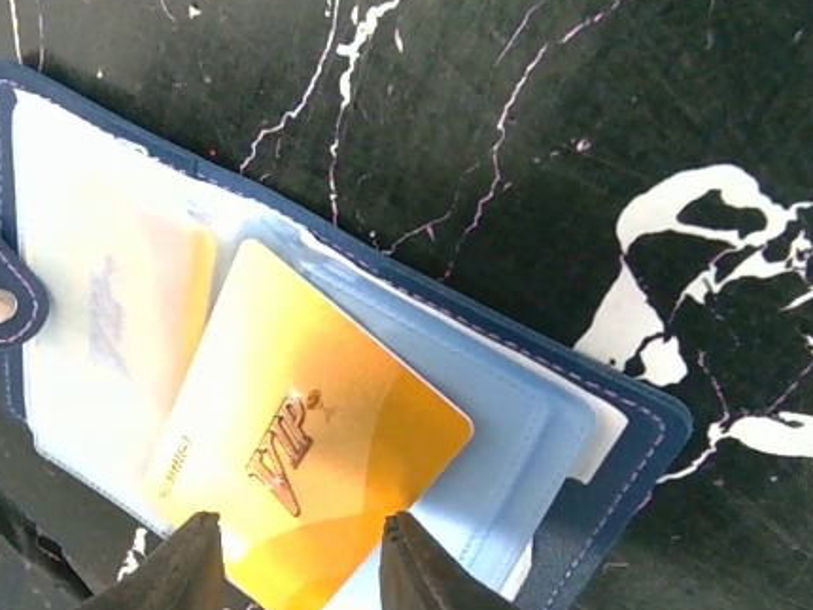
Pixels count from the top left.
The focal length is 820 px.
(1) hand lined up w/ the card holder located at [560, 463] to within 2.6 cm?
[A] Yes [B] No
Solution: B
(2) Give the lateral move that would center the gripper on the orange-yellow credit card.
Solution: right: 0.8 cm
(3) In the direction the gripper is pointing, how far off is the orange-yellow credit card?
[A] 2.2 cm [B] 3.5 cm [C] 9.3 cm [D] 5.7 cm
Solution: A
